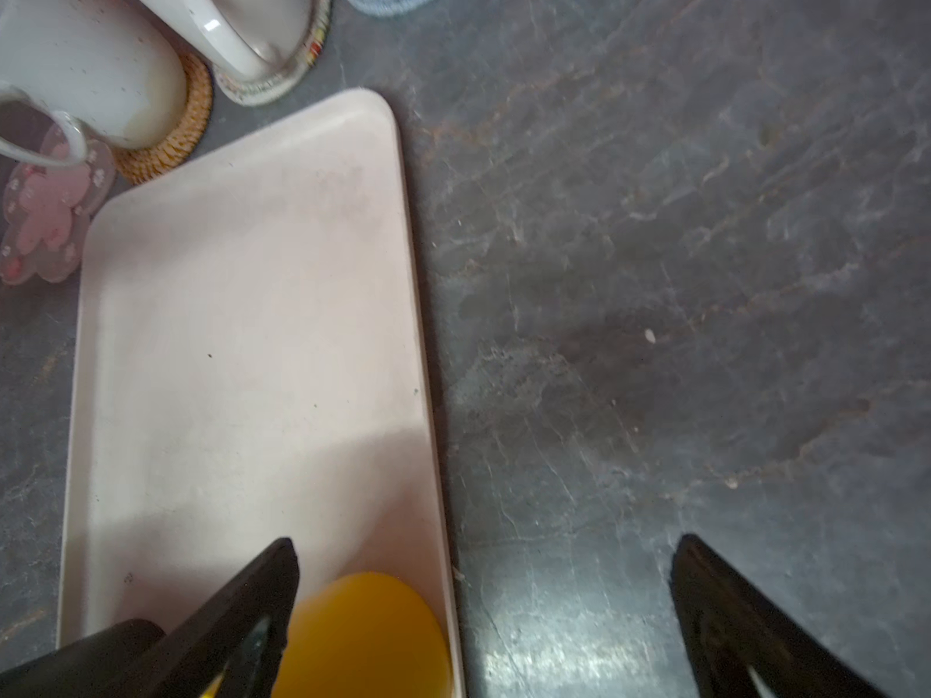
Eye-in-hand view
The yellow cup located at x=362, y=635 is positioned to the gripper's left.
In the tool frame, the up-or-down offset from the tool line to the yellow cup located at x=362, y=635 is seven centimetres down.
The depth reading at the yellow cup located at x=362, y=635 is fifteen centimetres.
